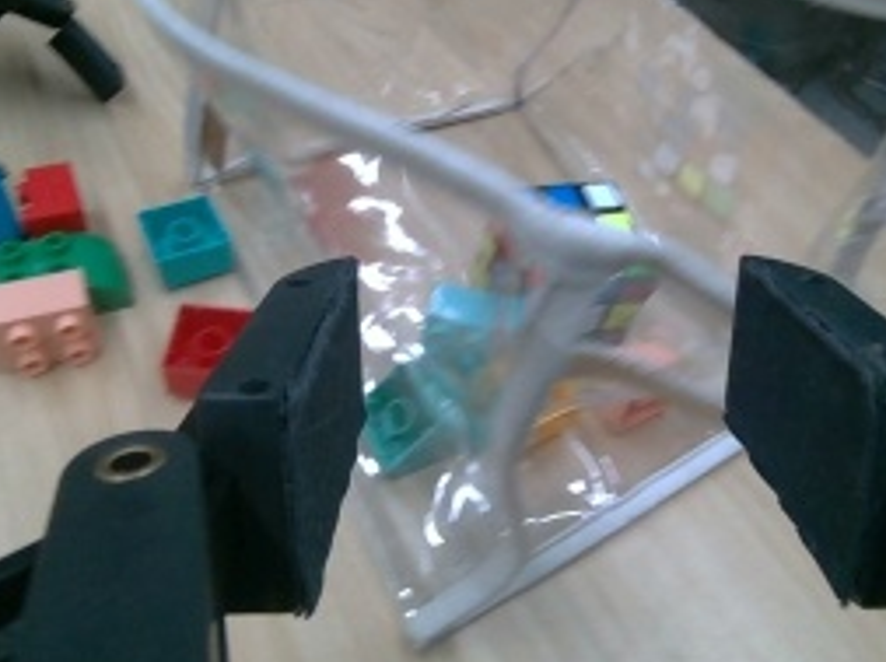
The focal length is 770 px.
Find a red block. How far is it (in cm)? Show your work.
Position in the image: (208, 323)
Opposite edges: (165, 384), (218, 310)
Span in the image = √((218 - 165)² + (384 - 310)²) = 91 px
Real span ≈ 3.6 cm
Depth = focal length · real span / span in the image = 770 · 3.6 / 91 = 30.5 cm
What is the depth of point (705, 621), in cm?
28.1
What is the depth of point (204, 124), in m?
0.34
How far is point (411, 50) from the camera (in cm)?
49.2
